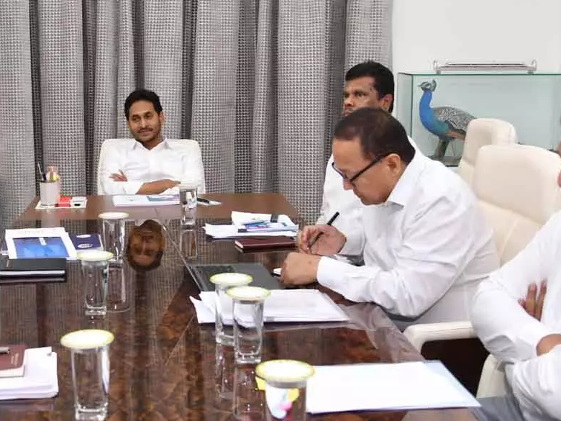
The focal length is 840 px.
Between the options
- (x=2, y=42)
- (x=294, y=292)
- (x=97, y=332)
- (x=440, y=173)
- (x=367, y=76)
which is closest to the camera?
(x=97, y=332)

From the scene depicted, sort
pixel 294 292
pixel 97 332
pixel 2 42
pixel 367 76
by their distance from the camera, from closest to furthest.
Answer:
pixel 97 332
pixel 294 292
pixel 367 76
pixel 2 42

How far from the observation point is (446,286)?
213cm

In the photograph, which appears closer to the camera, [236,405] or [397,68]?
[236,405]

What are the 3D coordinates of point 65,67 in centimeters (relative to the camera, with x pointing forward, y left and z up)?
(392, 101, 68)

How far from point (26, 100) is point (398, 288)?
8.09 ft

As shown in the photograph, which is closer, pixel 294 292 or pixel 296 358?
pixel 296 358

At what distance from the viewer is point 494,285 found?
1.88 m

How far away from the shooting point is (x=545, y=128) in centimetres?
403

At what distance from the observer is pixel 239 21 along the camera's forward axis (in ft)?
13.5

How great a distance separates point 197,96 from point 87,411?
2956 mm

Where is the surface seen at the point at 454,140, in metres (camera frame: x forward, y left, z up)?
(3.92, -0.80, 0.32)

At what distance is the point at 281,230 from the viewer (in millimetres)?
2583

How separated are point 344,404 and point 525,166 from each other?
49.7 inches

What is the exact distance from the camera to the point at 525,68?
430 cm

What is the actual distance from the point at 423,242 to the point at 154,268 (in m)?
0.68

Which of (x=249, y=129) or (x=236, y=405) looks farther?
(x=249, y=129)

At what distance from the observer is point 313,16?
401 cm

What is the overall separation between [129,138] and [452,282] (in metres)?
2.19

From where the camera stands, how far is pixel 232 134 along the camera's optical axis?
4.18 meters

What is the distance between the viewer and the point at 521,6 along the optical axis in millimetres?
4285

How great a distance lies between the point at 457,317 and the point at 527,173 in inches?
17.1

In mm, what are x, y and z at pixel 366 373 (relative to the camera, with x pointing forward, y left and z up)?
(1418, -144, -273)
